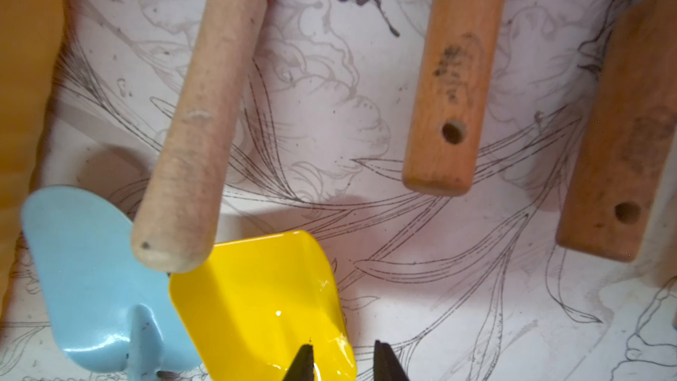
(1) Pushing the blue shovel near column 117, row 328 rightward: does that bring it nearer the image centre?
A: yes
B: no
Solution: A
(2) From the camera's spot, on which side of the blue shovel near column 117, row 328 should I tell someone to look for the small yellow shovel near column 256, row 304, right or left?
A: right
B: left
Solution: A
